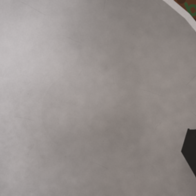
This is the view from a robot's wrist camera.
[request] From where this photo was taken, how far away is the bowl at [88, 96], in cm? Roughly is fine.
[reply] It's about 14 centimetres away.
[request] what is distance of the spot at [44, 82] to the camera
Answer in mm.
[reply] The spot at [44, 82] sits about 137 millimetres away.
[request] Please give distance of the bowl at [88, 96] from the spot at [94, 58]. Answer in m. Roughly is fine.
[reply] It's about 0.03 metres.
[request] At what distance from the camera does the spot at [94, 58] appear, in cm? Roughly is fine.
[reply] Depth: 14 centimetres.
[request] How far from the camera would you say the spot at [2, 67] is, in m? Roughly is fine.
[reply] I'd say 0.12 metres.
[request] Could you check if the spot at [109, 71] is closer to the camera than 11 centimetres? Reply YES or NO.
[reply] NO
